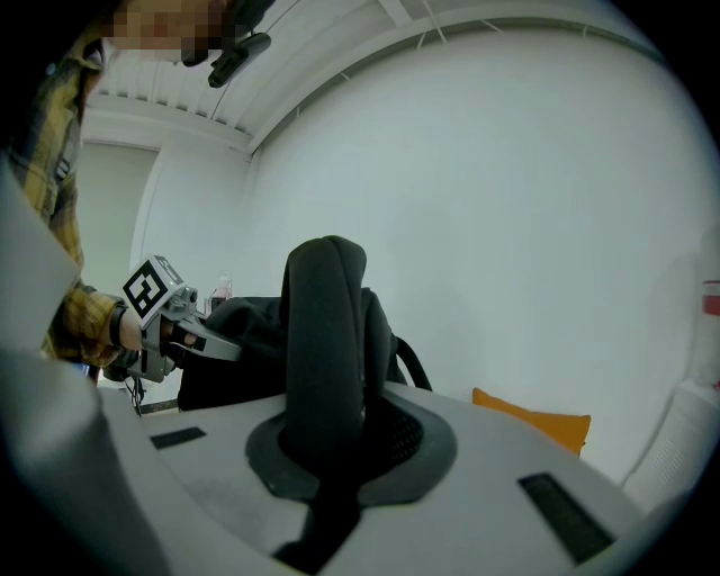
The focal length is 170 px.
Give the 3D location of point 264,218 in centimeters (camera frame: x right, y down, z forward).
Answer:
(-76.2, -62.2, 119.9)

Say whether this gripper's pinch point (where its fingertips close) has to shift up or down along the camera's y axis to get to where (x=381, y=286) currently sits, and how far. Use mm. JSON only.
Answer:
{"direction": "up", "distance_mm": 88}

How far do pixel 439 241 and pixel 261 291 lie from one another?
48.64 inches

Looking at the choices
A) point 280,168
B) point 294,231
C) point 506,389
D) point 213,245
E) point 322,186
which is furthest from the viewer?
point 213,245

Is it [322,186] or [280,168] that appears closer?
[322,186]

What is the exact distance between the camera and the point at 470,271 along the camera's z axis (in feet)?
1.484

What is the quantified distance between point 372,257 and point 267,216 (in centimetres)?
105.7

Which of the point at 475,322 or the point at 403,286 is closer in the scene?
the point at 475,322

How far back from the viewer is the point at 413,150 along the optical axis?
1.777ft

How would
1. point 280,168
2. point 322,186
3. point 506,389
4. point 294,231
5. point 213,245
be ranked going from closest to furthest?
point 506,389 → point 322,186 → point 294,231 → point 280,168 → point 213,245

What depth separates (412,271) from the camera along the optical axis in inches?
22.15

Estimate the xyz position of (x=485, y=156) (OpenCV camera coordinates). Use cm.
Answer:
(42.4, -46.7, 39.6)

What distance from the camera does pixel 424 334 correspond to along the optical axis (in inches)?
21.01

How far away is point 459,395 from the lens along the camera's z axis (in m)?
0.455

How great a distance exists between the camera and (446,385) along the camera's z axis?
483 millimetres

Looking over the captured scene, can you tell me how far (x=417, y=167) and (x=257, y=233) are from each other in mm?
1307

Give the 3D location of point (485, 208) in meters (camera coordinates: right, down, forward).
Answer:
(0.388, -0.268, 0.418)

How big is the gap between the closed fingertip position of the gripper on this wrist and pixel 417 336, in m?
0.493

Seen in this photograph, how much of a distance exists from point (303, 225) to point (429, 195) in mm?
694

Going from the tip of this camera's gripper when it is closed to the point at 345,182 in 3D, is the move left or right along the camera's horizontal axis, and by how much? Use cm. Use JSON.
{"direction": "left", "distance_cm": 5.8}

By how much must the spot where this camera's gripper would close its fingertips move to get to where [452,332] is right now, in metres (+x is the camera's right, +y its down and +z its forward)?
(0.297, 0.061, 0.375)

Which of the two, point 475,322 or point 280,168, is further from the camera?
point 280,168

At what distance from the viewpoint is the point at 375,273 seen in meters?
0.645

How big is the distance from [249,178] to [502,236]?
221.5 centimetres

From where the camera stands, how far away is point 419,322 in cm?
54.5

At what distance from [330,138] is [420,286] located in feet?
3.426

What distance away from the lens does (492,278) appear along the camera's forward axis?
1.361ft
